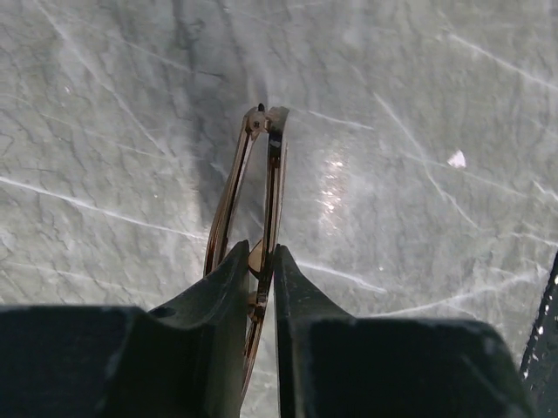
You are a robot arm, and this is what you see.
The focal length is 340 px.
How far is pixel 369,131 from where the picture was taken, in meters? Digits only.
0.160

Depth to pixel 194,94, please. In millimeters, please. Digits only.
147

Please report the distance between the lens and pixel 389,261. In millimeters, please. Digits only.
189

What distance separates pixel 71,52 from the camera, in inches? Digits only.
5.4

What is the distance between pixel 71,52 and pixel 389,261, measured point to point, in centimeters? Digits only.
17.9

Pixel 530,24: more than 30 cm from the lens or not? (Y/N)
N

